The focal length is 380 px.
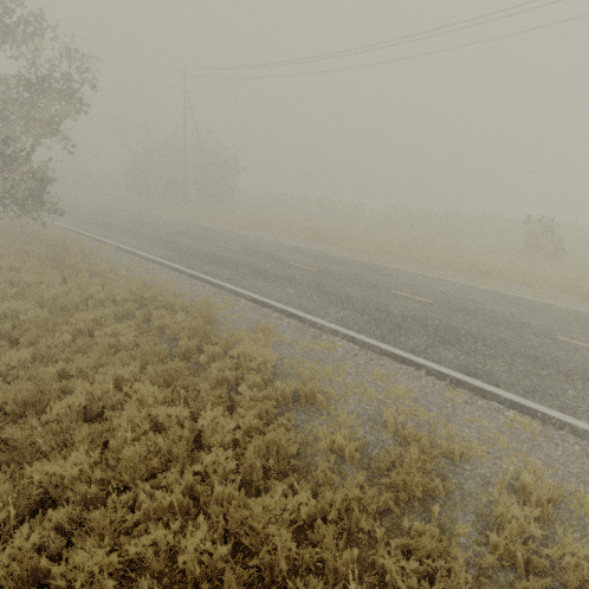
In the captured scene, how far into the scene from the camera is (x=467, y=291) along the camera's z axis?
42.6 feet

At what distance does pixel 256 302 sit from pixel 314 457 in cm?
671

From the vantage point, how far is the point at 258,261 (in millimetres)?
15984

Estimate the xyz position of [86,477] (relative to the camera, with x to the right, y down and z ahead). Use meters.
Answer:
(-2.66, 2.36, 4.97)

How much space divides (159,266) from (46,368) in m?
8.61

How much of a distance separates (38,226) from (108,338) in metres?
19.0

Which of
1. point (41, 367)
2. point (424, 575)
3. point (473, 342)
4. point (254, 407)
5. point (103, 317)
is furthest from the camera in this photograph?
point (103, 317)

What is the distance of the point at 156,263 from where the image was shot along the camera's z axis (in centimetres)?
1608

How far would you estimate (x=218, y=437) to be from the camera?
5.66 meters

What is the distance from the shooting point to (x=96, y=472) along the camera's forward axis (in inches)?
189

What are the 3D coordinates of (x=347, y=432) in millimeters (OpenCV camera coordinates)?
(868, 2242, 6027)

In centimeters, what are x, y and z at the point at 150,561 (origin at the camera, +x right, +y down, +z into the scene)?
(-151, 282, 400)

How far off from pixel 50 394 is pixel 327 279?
30.0ft

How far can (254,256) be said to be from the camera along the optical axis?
16990mm

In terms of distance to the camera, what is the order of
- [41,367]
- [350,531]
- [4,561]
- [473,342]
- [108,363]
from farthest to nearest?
1. [473,342]
2. [108,363]
3. [41,367]
4. [350,531]
5. [4,561]

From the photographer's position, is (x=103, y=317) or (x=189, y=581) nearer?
(x=189, y=581)

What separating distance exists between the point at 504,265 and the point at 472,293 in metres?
5.86

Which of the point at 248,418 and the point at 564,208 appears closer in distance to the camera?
the point at 248,418

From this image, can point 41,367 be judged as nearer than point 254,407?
No

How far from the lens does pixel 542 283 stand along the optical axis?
15365mm

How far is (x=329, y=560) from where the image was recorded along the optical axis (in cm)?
391

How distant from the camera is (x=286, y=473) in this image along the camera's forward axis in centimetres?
543
